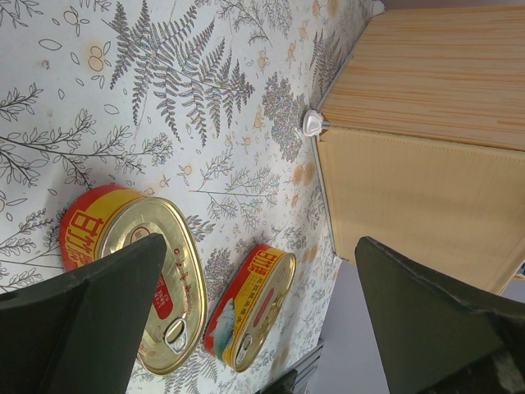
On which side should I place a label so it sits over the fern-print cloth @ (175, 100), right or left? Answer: left
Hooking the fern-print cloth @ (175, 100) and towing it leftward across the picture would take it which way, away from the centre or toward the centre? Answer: away from the centre
